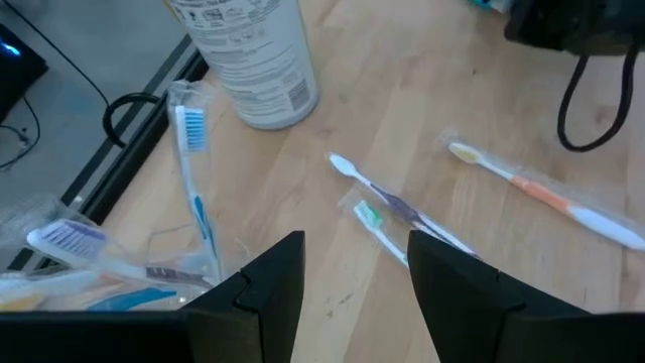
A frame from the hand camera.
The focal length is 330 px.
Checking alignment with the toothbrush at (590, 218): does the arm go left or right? right
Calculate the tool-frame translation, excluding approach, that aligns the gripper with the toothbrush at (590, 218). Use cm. right by 21.7; down by 6.7
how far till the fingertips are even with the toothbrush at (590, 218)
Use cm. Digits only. 15.6
